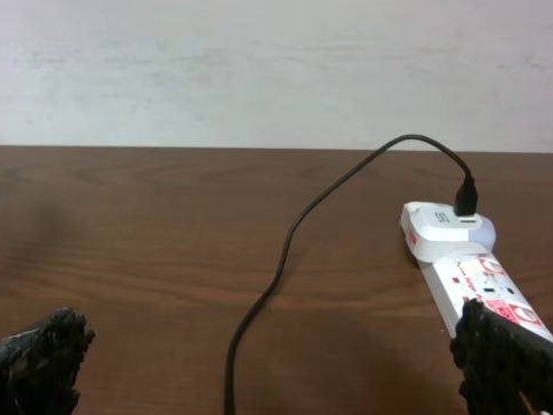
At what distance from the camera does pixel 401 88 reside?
56.6 cm

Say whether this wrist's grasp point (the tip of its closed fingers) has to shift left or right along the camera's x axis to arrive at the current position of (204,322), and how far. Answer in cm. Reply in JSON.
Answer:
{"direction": "left", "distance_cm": 5.6}

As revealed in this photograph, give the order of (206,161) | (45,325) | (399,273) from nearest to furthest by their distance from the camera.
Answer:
(45,325), (399,273), (206,161)

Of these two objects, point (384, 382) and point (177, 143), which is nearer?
point (384, 382)

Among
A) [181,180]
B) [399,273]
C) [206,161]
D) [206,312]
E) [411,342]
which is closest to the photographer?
[411,342]

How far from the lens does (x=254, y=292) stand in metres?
0.337

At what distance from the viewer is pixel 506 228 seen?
1.369 ft

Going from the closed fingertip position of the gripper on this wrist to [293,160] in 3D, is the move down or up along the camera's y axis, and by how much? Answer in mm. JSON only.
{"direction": "up", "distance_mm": 106}

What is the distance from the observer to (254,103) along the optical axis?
585 millimetres

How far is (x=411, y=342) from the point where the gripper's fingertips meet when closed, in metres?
0.233

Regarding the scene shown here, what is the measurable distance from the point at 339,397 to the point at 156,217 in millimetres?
291

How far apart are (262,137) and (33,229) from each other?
352 millimetres

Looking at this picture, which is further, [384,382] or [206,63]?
[206,63]

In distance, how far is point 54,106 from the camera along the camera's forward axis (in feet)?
1.956

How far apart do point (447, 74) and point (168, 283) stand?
19.15 inches

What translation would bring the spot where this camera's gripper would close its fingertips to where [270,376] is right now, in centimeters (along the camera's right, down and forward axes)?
(-0.1, 8.6, 17.2)

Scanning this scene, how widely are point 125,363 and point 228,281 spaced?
0.367ft

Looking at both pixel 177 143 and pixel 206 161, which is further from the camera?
pixel 177 143

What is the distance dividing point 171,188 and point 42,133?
0.992ft

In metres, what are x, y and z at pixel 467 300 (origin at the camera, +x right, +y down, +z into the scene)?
(0.147, 0.071, 0.293)

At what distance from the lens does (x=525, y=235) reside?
1.336 ft

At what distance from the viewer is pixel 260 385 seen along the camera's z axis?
10.27 inches

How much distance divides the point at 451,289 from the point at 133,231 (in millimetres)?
327

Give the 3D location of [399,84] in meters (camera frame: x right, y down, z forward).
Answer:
(0.183, -0.184, 0.564)

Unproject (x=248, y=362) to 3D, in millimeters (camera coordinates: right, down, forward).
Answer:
(-21, 115, 276)

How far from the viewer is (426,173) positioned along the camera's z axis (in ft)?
1.742

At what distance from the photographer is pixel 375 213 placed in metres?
0.443
